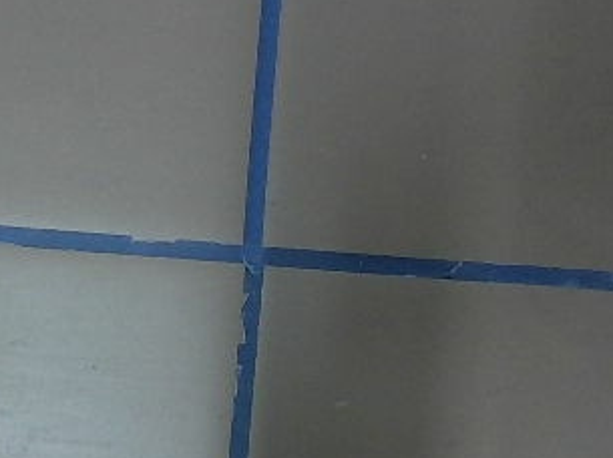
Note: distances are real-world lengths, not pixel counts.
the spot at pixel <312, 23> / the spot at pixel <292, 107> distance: 4 centimeters
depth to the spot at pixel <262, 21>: 48 centimeters
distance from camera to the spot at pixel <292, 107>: 48 centimeters
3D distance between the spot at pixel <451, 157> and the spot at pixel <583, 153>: 7 centimeters
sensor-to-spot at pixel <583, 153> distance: 50 centimeters
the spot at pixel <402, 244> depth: 49 centimeters
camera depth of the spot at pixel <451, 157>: 49 centimeters
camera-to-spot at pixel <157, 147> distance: 48 centimeters
